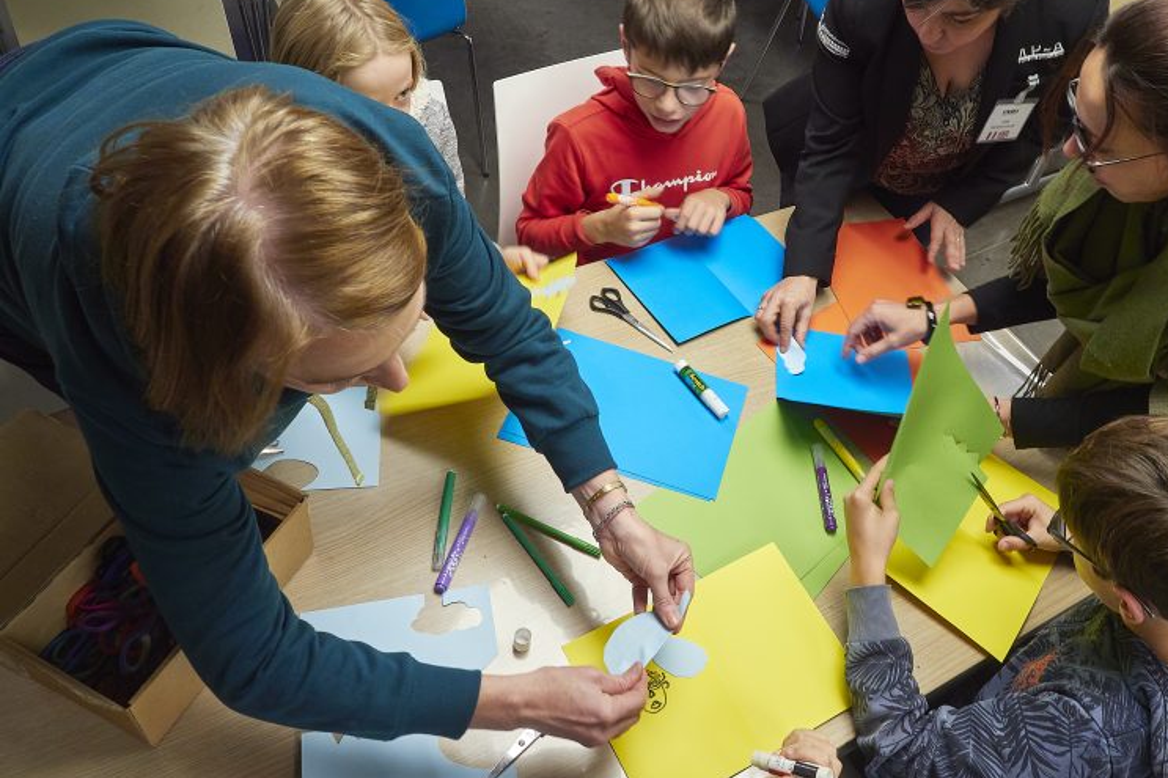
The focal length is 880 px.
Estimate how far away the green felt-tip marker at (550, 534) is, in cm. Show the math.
Edge pixels: (497, 508), (601, 555)
True span across the line of sight ≈ 15.2 cm
Span in pixels = √((601 - 497)² + (555 - 508)²) = 114 px
Distance = focal length × true span / span in pixels = 880 × 15.2 / 114 = 117.3 cm
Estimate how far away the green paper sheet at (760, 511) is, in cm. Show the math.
Edge pixels: (698, 575), (841, 464)
True span across the line of sight ≈ 25.6 cm
Span in pixels = √((841 - 698)² + (575 - 464)²) = 181 px
Distance = focal length × true span / span in pixels = 880 × 25.6 / 181 = 124.5 cm
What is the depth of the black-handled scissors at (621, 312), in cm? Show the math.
Edge pixels: (589, 302), (675, 349)
True span across the line of sight ≈ 16.5 cm
Span in pixels = √((675 - 589)² + (349 - 302)²) = 98 px
Distance = focal length × true span / span in pixels = 880 × 16.5 / 98 = 148.2 cm
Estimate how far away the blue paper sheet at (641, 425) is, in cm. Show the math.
Edge pixels: (558, 334), (746, 392)
True span across the line of sight ≈ 29.8 cm
Span in pixels = √((746 - 558)² + (392 - 334)²) = 197 px
Distance = focal length × true span / span in pixels = 880 × 29.8 / 197 = 133.1 cm
